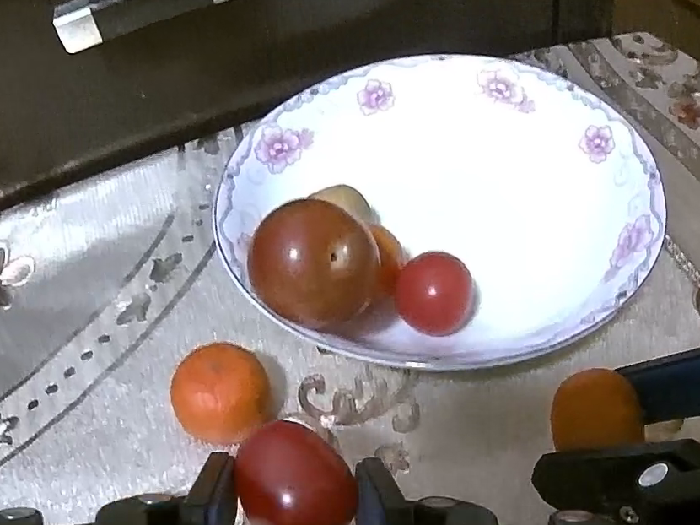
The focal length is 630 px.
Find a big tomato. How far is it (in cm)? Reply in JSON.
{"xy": [312, 264], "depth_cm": 18.2}
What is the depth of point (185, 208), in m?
0.299
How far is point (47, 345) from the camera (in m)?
0.262
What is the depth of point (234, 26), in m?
0.284
